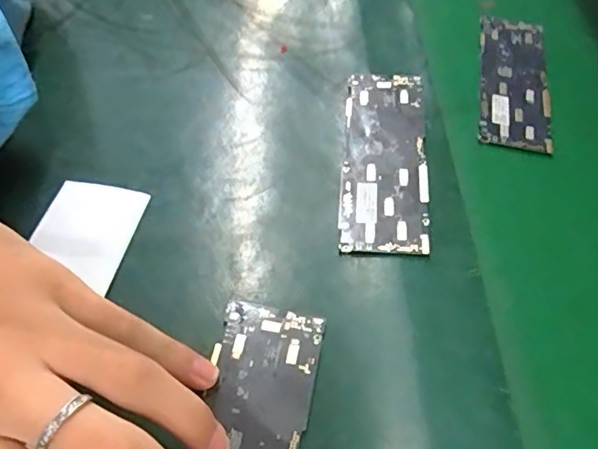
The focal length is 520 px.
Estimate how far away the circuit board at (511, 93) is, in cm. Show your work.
Edges: (518, 22), (515, 148)
Physical size ≈ 8.4 cm
Size in pixels = √((518 - 515)² + (148 - 22)²) = 126 px
Depth = focal length · physical size / size in pixels = 520 · 8.4 / 126 = 34.7 cm
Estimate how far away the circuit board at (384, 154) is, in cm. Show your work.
Edges: (384, 75), (383, 253)
Physical size ≈ 9.9 cm
Size in pixels = √((384 - 383)² + (253 - 75)²) = 178 px
Depth = focal length · physical size / size in pixels = 520 · 9.9 / 178 = 28.9 cm
